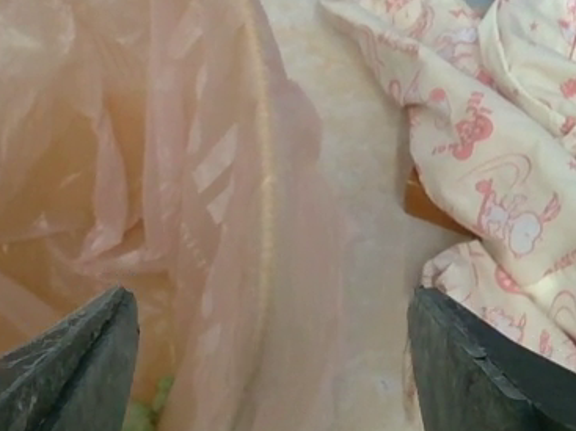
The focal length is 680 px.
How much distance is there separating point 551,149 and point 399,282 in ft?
0.48

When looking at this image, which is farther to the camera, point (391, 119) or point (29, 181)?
point (391, 119)

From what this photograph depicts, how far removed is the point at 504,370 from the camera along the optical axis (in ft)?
0.31

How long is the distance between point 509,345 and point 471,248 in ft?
1.15

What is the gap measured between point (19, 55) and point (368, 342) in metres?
0.29

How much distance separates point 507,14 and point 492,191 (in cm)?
14.1

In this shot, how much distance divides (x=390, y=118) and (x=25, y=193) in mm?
305

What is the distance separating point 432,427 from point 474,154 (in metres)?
0.32

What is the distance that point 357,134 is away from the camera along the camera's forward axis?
55.3cm

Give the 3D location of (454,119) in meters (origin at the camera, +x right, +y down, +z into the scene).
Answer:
(0.110, -0.063, 0.446)

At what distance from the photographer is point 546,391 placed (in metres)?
0.09

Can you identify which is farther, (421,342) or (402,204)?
(402,204)

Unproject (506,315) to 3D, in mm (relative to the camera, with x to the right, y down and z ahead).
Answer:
(133, 61, 413)

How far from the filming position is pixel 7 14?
27.8cm

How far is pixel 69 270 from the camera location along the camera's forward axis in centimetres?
39.4

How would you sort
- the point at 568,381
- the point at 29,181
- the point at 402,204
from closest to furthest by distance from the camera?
the point at 568,381 → the point at 29,181 → the point at 402,204

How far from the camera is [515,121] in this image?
418 mm

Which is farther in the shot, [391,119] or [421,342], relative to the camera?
[391,119]

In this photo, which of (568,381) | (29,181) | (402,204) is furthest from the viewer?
(402,204)

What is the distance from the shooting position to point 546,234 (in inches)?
15.62

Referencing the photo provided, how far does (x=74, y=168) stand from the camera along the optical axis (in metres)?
0.35

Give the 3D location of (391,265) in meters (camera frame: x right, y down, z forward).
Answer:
(0.076, 0.037, 0.496)

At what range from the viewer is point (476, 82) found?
1.467ft
